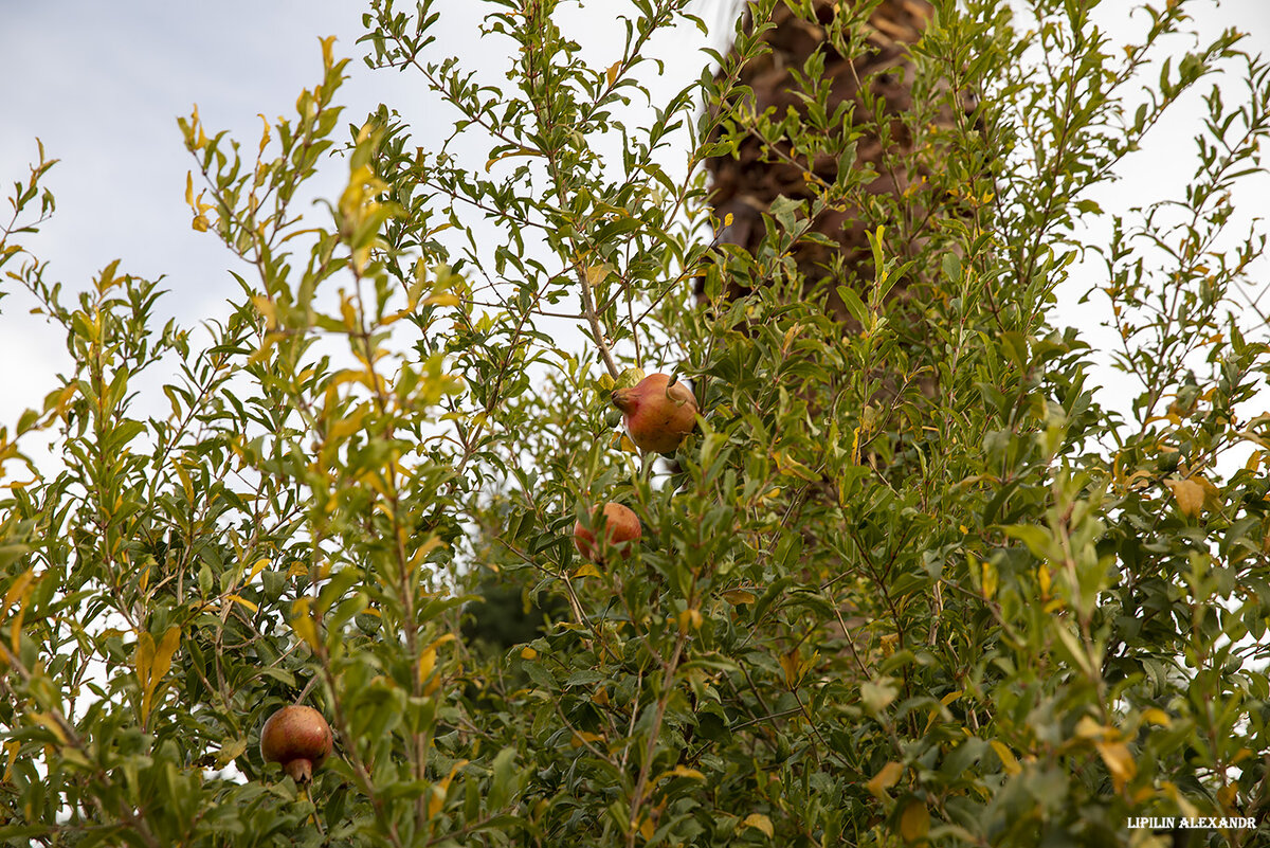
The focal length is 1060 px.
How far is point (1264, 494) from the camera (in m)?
1.040
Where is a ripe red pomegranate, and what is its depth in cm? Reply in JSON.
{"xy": [656, 413], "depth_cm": 113.1}
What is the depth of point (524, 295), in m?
1.236
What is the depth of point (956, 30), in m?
1.402
